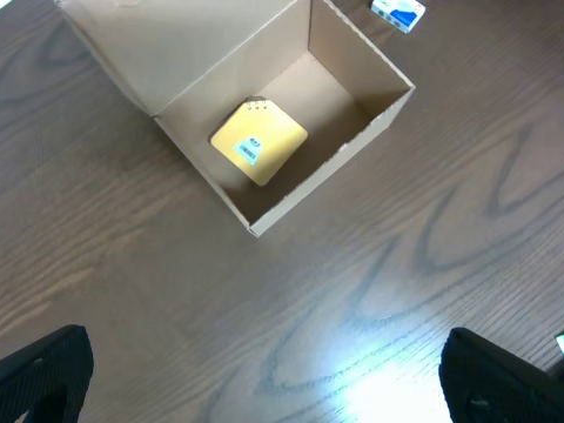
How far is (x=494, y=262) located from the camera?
41.2 centimetres

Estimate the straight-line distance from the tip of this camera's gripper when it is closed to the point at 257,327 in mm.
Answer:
324

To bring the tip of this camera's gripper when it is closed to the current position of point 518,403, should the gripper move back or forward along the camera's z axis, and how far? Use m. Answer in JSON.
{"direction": "back", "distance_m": 0.026}

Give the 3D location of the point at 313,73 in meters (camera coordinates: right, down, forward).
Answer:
(0.035, -0.161, 0.446)

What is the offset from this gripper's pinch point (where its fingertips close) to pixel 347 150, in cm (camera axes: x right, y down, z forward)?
(6.9, -9.3, 28.1)

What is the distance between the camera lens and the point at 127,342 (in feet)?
1.331

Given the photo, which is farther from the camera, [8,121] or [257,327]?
[8,121]

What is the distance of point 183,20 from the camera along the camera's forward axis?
356 millimetres

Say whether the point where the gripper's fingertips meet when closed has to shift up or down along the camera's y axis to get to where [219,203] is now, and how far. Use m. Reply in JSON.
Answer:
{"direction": "up", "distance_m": 0.042}

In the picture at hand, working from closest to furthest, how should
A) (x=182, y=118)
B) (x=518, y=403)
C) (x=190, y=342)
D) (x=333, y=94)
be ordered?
(x=518, y=403) < (x=182, y=118) < (x=190, y=342) < (x=333, y=94)

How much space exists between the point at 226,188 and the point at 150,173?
3.56 inches

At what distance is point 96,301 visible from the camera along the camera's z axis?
1.353 feet

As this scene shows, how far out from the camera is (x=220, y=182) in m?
0.428

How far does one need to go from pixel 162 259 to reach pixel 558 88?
1.575 feet

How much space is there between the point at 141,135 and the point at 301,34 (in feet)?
0.699

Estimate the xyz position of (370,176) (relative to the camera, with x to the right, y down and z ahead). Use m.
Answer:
(0.097, -0.038, 0.427)

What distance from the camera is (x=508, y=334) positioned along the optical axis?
1.315 feet

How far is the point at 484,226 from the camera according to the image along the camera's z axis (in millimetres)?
417

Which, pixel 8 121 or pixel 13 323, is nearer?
pixel 13 323

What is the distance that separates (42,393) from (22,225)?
0.434 metres

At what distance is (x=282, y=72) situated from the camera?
0.447 meters

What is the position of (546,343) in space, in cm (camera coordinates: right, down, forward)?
(26.9, 13.5, 39.9)

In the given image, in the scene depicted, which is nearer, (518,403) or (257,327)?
(518,403)

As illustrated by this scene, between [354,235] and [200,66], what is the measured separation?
232 millimetres

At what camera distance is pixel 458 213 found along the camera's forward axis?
420 millimetres

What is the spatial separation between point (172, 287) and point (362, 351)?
0.214 metres

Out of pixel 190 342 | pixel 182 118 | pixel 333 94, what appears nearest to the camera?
pixel 182 118
